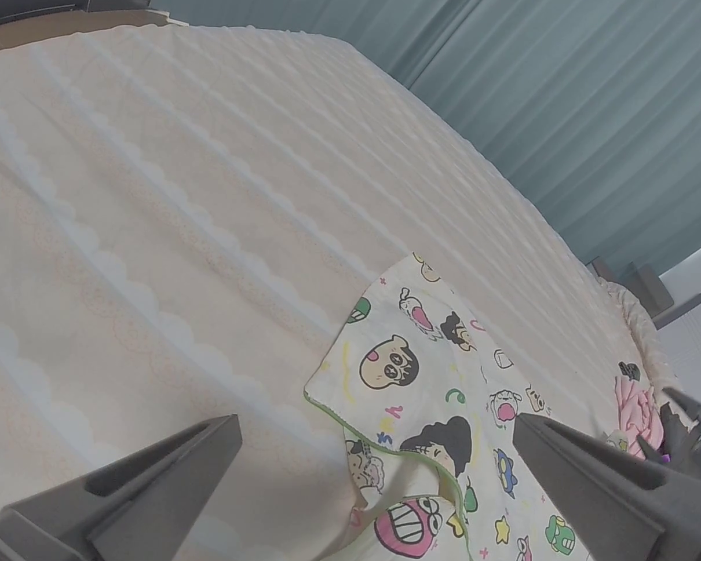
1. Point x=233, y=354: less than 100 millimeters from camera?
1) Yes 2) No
2
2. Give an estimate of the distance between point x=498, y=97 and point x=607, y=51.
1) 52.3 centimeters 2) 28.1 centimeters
1
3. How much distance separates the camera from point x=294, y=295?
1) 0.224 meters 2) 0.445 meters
1
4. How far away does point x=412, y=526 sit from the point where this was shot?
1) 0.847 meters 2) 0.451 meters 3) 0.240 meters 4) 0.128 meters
4
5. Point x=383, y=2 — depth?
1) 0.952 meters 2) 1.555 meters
1
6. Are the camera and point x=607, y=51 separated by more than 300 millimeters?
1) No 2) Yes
2
